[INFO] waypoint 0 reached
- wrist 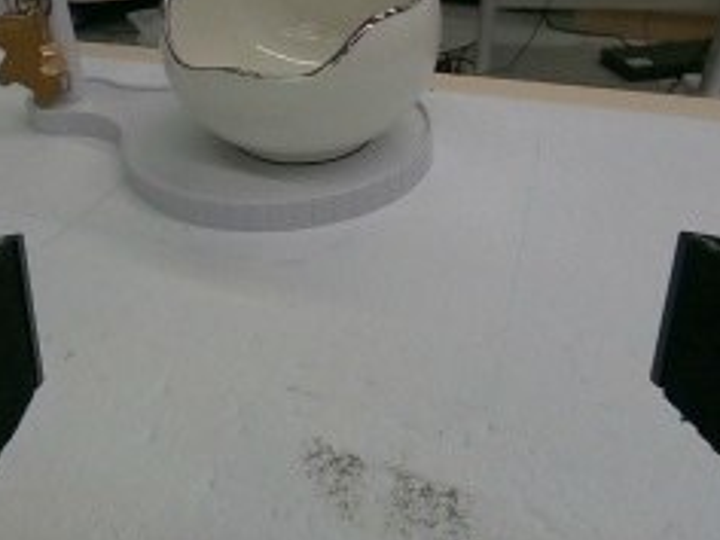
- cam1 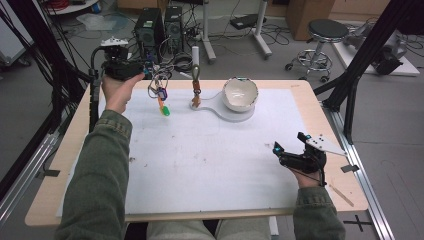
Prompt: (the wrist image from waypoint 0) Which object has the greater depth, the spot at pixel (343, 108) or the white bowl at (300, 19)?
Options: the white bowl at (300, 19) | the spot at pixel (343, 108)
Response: the white bowl at (300, 19)

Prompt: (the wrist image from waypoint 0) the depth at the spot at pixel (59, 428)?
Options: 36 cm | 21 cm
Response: 21 cm

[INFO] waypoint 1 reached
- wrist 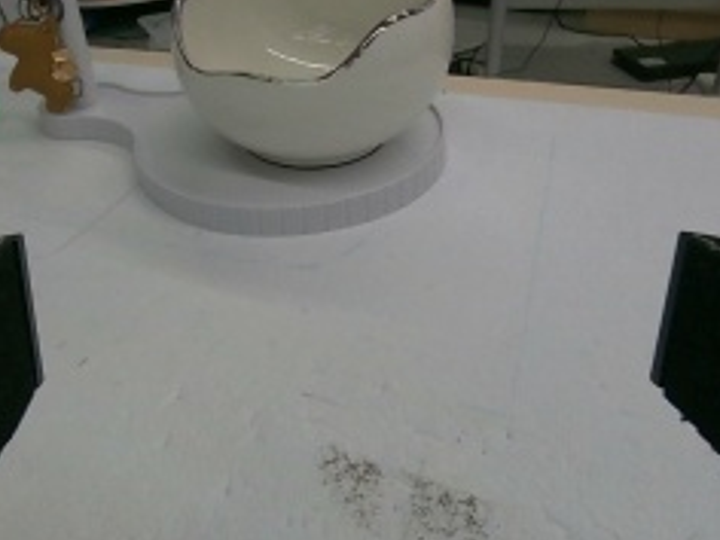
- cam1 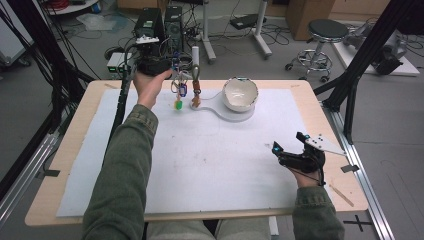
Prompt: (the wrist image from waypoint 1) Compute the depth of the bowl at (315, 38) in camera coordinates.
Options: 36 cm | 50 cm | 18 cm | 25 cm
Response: 36 cm

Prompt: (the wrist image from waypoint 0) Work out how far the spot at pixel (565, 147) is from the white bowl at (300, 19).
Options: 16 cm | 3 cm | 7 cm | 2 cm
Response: 16 cm

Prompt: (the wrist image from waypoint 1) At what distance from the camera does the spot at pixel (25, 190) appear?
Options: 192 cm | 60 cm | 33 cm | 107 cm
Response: 33 cm

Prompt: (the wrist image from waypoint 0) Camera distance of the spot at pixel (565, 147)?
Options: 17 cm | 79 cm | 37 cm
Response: 37 cm

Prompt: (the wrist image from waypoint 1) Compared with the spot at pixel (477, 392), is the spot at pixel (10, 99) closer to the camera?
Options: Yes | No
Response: No

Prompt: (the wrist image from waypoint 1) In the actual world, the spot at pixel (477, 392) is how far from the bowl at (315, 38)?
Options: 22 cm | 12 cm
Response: 22 cm

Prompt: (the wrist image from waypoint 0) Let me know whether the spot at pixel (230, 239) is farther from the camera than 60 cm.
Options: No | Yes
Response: No

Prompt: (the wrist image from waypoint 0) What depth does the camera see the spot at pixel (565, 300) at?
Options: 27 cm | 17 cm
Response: 27 cm

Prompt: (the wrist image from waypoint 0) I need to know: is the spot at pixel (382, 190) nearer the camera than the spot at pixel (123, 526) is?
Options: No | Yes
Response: No

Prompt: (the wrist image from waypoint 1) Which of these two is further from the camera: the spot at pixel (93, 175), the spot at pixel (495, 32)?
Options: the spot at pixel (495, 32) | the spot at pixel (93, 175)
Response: the spot at pixel (495, 32)

